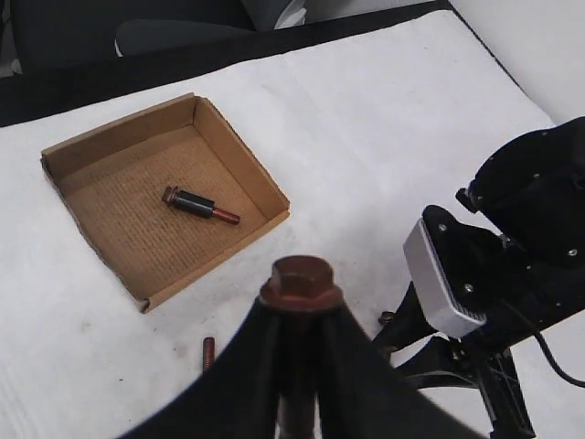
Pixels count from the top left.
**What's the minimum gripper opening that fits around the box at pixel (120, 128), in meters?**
0.166 m

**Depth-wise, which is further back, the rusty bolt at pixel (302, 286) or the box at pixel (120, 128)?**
the box

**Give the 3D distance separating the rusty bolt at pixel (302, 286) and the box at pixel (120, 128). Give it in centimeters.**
35.2 cm

